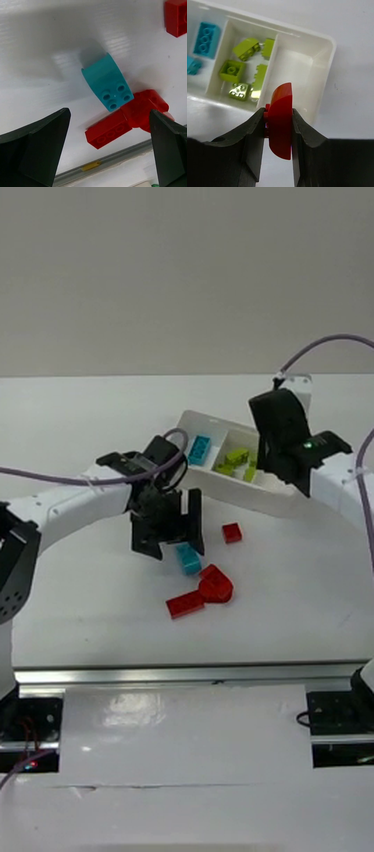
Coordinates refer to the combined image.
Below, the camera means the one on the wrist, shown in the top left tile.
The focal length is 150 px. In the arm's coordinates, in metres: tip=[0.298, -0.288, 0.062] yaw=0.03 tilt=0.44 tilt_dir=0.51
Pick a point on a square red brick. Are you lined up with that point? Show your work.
Square red brick: at (184, 15)
Going straight down, the gripper lands at: (104, 106)
Error right in the picture ≈ 0.087 m
Error up in the picture ≈ 0.075 m
Picture right, in the arm's axes = (cos(yaw), sin(yaw)) = (cos(0.03), sin(0.03)) = (1.000, 0.030)
Picture up, in the arm's axes = (-sin(yaw), cos(yaw)) = (-0.030, 1.000)
Move = error right × picture right + error up × picture up = 0.087 × (1.000, 0.030) + 0.075 × (-0.030, 1.000) = (0.085, 0.078) m
Target = tip + move = (0.298, -0.288) + (0.085, 0.078) = (0.383, -0.210) m
Distance to move = √(0.085² + 0.078²) = 0.115 m
Lined up (within 0.02 m)? 0.115 ≥ 0.02, so no
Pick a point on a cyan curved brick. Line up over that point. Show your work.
Cyan curved brick: at (105, 80)
Going straight down, the gripper lands at: (104, 106)
Error right in the picture ≈ 0.003 m
Error up in the picture ≈ 0.030 m
Picture right, in the arm's axes = (cos(yaw), sin(yaw)) = (cos(0.03), sin(0.03)) = (1.000, 0.030)
Picture up, in the arm's axes = (-sin(yaw), cos(yaw)) = (-0.030, 1.000)
Move = error right × picture right + error up × picture up = 0.003 × (1.000, 0.030) + 0.030 × (-0.030, 1.000) = (0.002, 0.030) m
Target = tip + move = (0.298, -0.288) + (0.002, 0.030) = (0.300, -0.258) m
Distance to move = √(0.002² + 0.030²) = 0.030 m
Lined up before the move (within 0.02 m)? 0.030 ≥ 0.02, so no
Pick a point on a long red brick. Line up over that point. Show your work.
Long red brick: at (105, 134)
Going straight down, the gripper lands at: (104, 106)
Error right in the picture ≈ 0.007 m
Error up in the picture ≈ -0.078 m
Picture right, in the arm's axes = (cos(yaw), sin(yaw)) = (cos(0.03), sin(0.03)) = (1.000, 0.030)
Picture up, in the arm's axes = (-sin(yaw), cos(yaw)) = (-0.030, 1.000)
Move = error right × picture right + error up × picture up = 0.007 × (1.000, 0.030) + (-0.078) × (-0.030, 1.000) = (0.009, -0.078) m
Target = tip + move = (0.298, -0.288) + (0.009, -0.078) = (0.307, -0.366) m
Distance to move = √(0.009² + (-0.078)²) = 0.079 m
Lined up before the move (within 0.02 m)? 0.079 ≥ 0.02, so no
